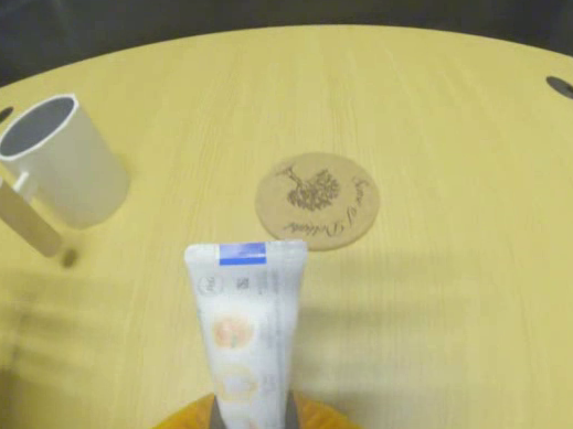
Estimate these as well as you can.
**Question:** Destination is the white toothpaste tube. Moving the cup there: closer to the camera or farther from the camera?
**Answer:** closer

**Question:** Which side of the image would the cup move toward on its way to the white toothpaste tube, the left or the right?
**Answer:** right

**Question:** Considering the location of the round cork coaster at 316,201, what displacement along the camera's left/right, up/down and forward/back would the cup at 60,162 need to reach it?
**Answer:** right 0.176 m; down 0.029 m; forward 0.030 m

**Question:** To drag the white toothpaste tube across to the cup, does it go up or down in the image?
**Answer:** up

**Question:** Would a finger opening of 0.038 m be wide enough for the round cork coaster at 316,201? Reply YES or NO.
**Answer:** NO

